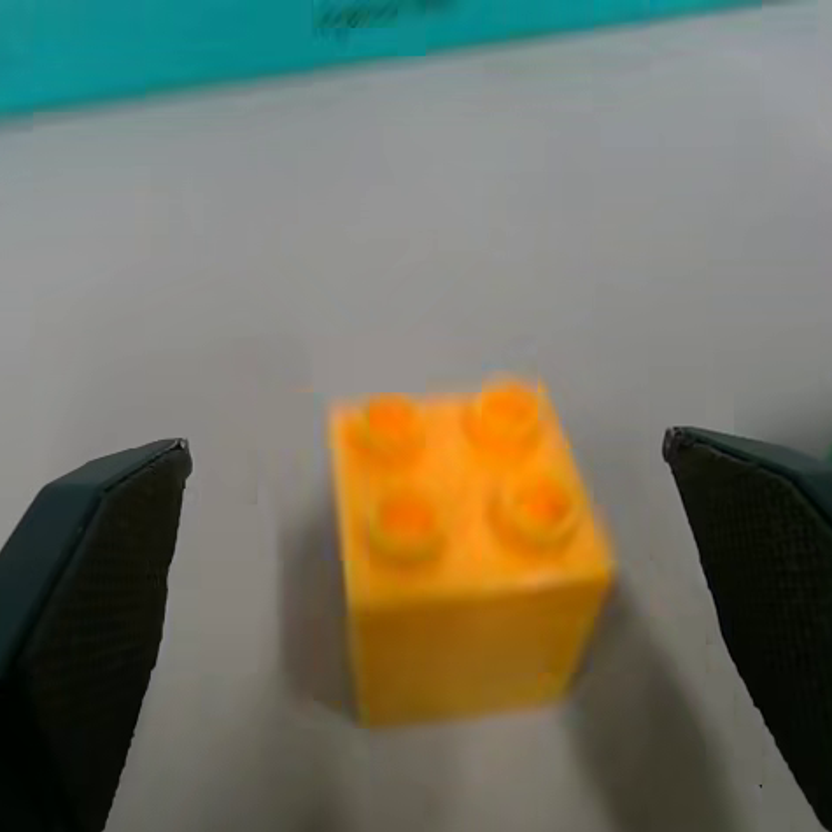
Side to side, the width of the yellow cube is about 3.4 centimetres.
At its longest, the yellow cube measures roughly 4.7 centimetres.
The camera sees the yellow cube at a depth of 8.7 centimetres.
